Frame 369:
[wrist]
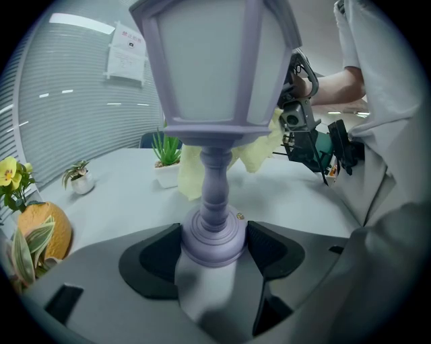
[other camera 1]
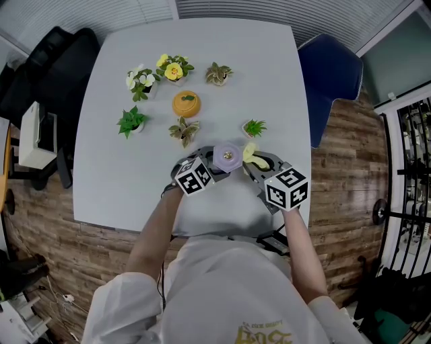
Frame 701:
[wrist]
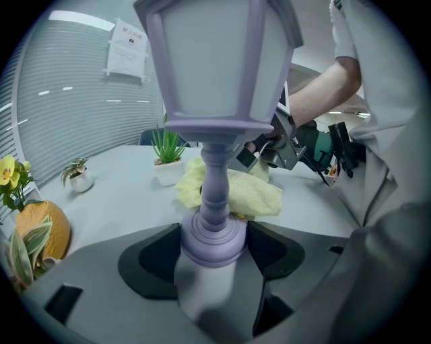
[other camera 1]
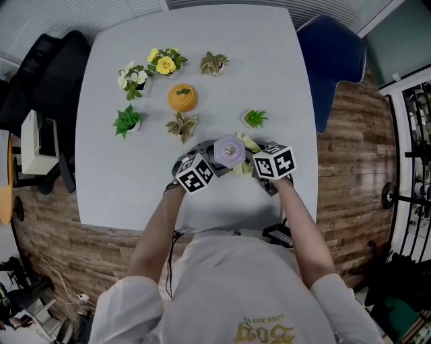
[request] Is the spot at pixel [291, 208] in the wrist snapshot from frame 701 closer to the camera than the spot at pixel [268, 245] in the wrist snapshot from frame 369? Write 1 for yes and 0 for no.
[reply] 0
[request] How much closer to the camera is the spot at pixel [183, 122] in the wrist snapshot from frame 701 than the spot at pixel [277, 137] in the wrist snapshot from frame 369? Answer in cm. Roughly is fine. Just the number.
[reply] 11
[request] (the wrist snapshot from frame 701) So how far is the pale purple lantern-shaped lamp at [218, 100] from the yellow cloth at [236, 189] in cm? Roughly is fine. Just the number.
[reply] 8
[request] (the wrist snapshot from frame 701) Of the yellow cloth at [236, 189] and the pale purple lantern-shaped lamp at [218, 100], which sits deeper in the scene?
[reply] yellow cloth
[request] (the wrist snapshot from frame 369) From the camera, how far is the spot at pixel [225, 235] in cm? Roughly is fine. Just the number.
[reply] 8
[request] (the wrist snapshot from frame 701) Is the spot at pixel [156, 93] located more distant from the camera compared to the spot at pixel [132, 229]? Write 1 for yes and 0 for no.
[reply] 1
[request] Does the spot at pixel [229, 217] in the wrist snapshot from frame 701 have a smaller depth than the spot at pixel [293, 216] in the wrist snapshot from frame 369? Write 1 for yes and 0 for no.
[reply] 1
